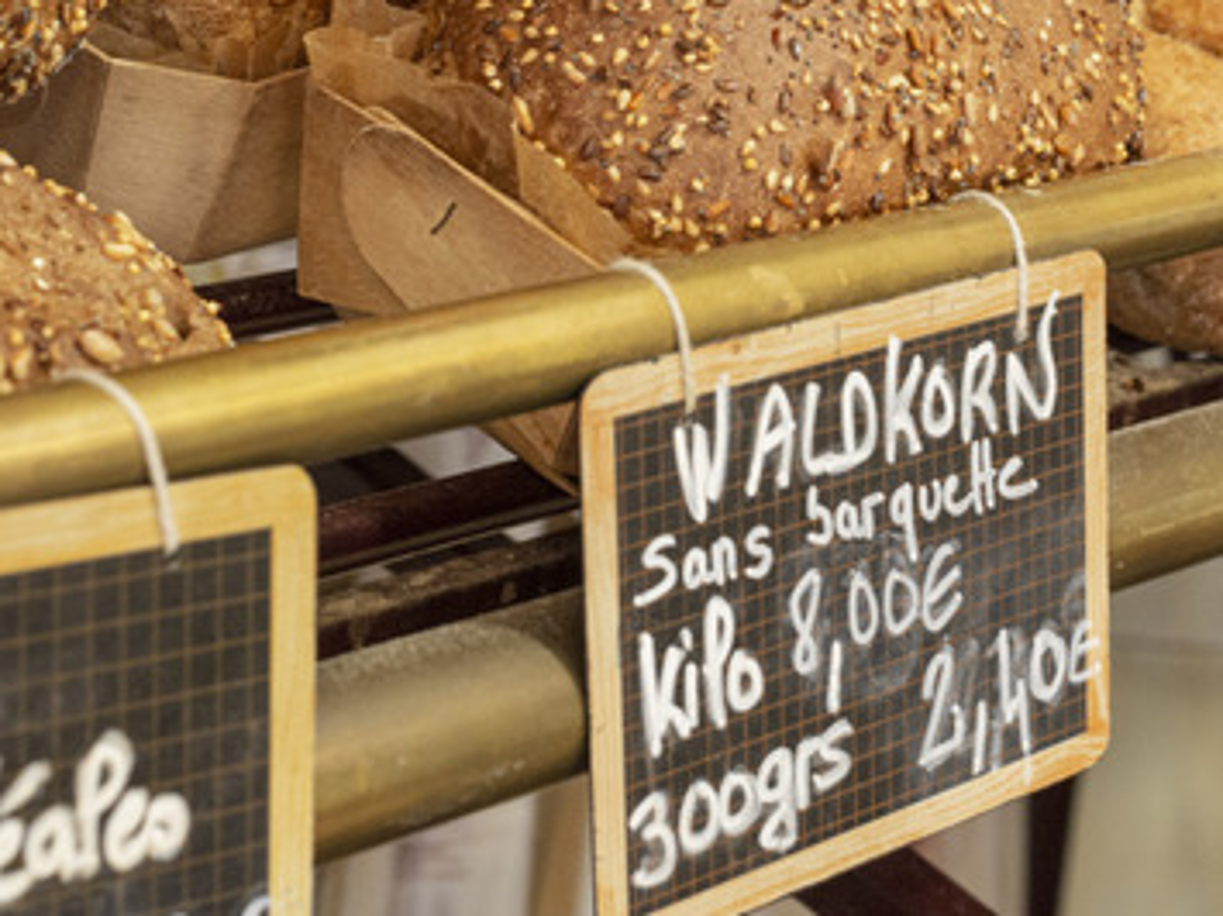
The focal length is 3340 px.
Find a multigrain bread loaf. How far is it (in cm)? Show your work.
Pixel: (790, 36)
Endpoints: (432, 22), (1135, 49)
Size in the image = sqrt((1135 - 432)^2 + (49 - 22)^2) = 704 px
True size ≈ 17.4 cm
Depth = focal length * true size / size in the image = 3340 * 17.4 / 704 = 82.6 cm
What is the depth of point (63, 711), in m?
0.641
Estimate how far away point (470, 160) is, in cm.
81.8
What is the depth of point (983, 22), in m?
0.849
